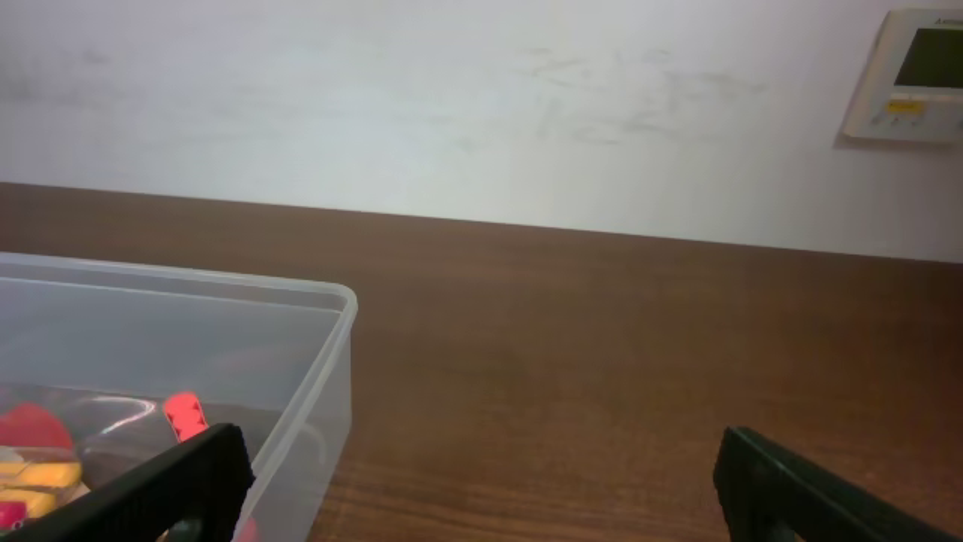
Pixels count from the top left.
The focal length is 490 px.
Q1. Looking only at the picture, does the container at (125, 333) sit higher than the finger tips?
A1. Yes.

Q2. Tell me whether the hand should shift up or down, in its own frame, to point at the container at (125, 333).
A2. Down.

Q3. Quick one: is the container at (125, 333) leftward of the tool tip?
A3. Yes

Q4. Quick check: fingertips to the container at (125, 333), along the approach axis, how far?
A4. 19.3 centimetres.

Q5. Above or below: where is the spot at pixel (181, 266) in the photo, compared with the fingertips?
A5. Above.

